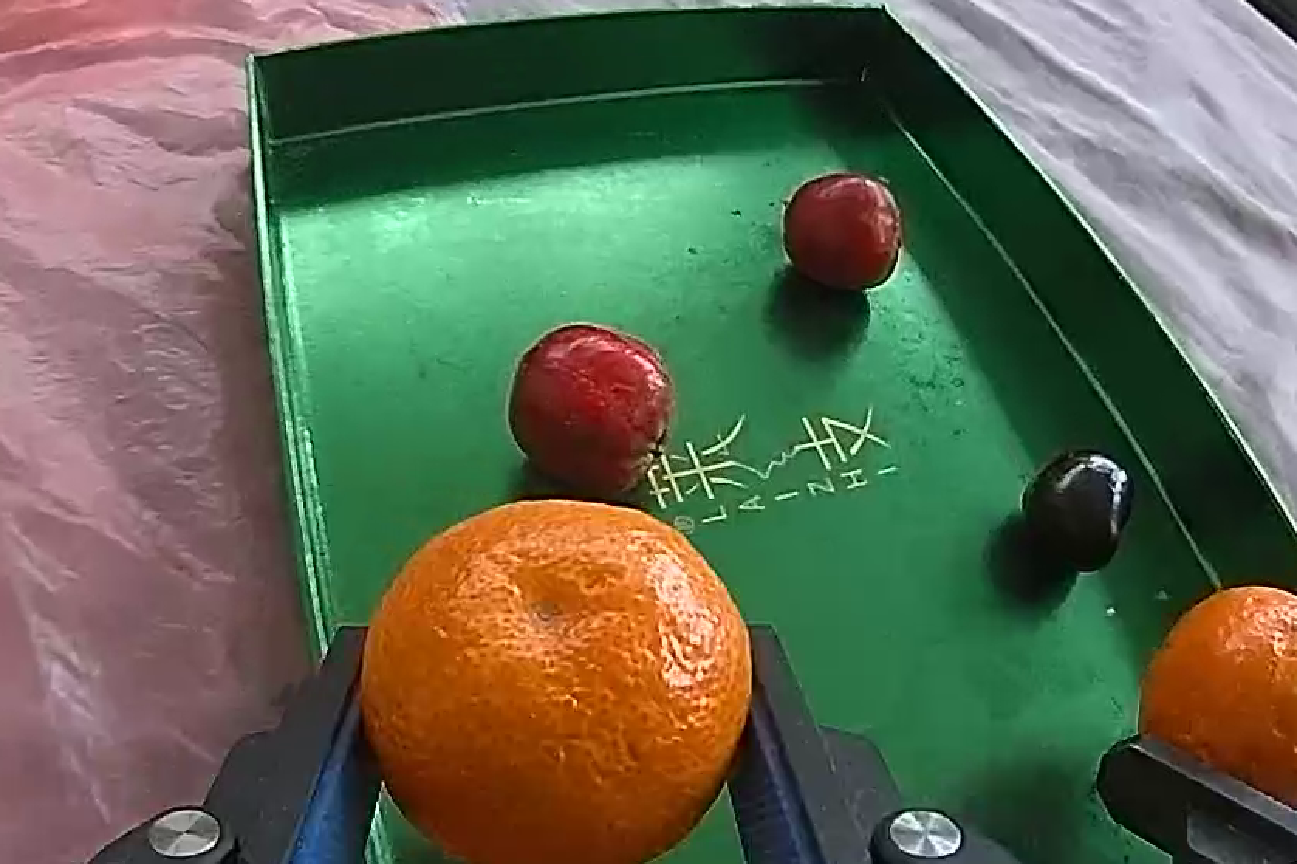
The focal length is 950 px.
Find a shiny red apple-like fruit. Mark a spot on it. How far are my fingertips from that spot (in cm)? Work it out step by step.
Where the fingertips would meet: pixel (543, 655), depth ≈ 13.1 cm
Shiny red apple-like fruit: pixel (588, 400), depth ≈ 19.1 cm
Ahead = object depth − fingertip depth = 19.1 − 13.1 = 6.0 cm
Right of the fingertips ≈ 0.9 cm
Down from the fingertips ≈ -3.6 cm
Total distance = √(ahead² + right² + down²) = √(6.0² + 0.9² + (-3.6)²) = 7.1 cm
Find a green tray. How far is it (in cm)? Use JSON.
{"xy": [460, 189], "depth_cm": 27.2}
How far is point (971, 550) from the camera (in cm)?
20.6
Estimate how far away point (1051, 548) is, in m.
0.196
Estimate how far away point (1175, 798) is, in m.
0.121
